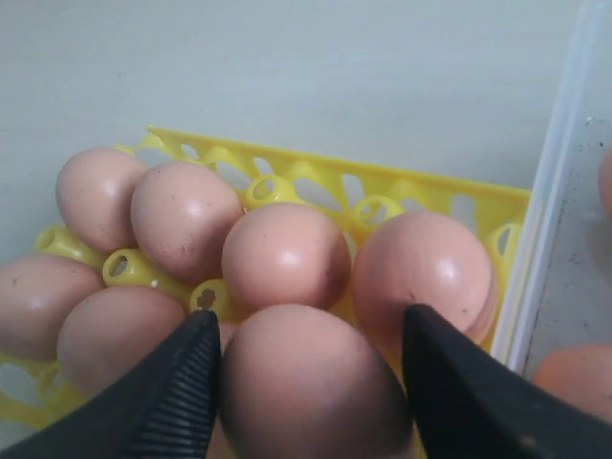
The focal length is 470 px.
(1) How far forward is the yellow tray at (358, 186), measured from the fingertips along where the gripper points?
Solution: approximately 0.099 meters
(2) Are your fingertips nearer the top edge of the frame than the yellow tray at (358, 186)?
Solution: no
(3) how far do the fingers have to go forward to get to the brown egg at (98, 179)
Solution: approximately 0.086 meters
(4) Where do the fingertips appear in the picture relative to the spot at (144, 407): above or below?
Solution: above
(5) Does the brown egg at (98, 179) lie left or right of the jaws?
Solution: left
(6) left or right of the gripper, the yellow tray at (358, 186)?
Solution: right
